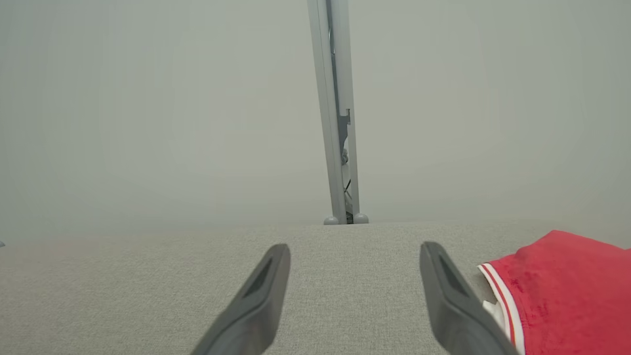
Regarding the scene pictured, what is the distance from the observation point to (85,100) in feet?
2.629

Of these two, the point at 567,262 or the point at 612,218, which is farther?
the point at 612,218

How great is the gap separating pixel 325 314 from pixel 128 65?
71.6 centimetres

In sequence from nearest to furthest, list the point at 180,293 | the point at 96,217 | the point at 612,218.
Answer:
1. the point at 180,293
2. the point at 612,218
3. the point at 96,217

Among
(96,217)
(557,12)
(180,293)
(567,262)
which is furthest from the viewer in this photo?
(96,217)

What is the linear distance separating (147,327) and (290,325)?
6.06 inches

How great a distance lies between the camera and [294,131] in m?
0.772

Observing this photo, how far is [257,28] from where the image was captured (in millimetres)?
719

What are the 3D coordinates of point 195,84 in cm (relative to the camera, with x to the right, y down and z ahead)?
(-25.9, -19.9, 76.6)

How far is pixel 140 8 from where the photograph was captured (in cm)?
73.4

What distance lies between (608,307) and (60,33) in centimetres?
102.8

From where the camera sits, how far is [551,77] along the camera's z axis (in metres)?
0.655

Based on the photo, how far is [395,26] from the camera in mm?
682

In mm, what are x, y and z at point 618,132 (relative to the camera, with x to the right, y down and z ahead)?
(676, -107, 659)

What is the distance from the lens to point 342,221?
829 millimetres

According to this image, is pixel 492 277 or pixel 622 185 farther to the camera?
pixel 622 185

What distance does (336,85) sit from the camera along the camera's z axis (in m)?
0.753

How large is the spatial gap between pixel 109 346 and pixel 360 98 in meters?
0.619

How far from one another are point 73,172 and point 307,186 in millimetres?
583

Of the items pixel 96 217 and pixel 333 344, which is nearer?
pixel 333 344

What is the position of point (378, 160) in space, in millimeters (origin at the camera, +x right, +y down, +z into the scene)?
(148, -41, 769)

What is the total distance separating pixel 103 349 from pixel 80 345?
0.030 metres

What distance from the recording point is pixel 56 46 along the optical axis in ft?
2.534
